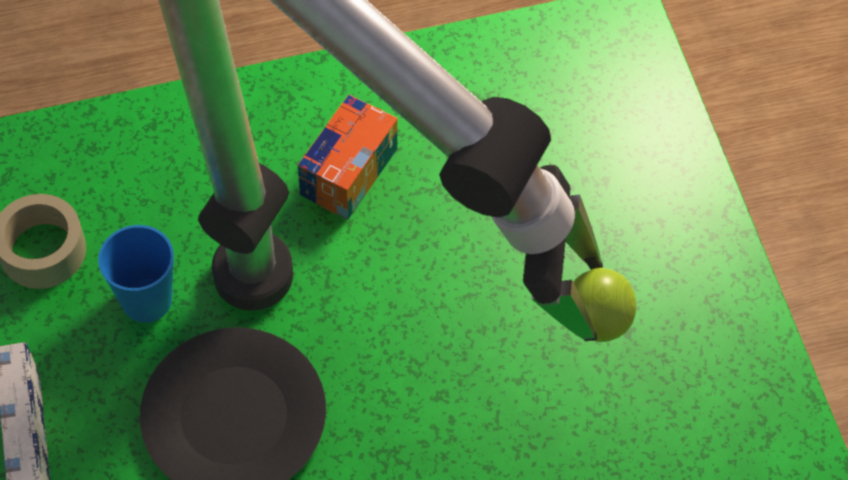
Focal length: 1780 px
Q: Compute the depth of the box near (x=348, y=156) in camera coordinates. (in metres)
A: Approximately 2.15m.
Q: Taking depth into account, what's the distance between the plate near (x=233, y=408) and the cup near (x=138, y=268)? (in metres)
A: Approximately 0.21m.
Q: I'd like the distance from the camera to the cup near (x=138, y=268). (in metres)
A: Approximately 2.12m.
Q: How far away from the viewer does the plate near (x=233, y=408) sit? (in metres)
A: Approximately 2.06m.
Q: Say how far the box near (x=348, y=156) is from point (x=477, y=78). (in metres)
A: Approximately 0.24m.
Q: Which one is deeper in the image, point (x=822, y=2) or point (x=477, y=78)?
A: Point (x=822, y=2).
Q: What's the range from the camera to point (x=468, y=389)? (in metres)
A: Approximately 2.08m.
